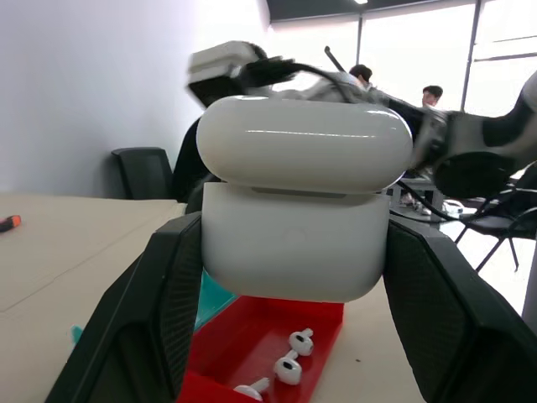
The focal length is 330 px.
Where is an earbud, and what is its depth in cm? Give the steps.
Location: (288, 369)
Edges: (275, 371), (300, 366)
Size in pixels = √((300 − 275)² + (371 − 366)²) = 25 px
Physical size ≈ 1.8 cm
Depth = focal length × physical size / size in pixels = 330 × 1.8 / 25 = 23.8 cm
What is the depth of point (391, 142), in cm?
7.7
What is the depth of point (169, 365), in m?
0.065
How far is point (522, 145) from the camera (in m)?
0.304
